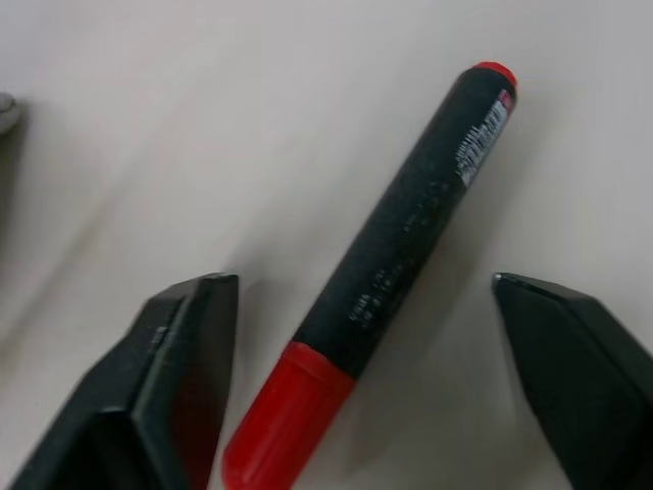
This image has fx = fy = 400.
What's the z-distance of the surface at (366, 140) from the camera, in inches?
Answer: 4.4 in
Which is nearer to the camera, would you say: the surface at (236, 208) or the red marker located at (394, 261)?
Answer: The red marker located at (394, 261)
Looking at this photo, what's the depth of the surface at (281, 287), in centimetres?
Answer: 10.2 cm
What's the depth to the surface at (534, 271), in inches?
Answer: 3.9 in
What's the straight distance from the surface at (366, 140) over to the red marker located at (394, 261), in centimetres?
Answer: 4.0 cm
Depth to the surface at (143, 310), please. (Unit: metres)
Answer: 0.070 m
